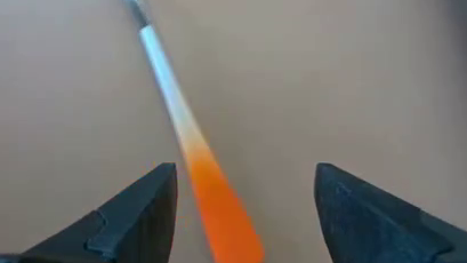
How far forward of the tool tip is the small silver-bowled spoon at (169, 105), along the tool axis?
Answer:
3.5 cm.
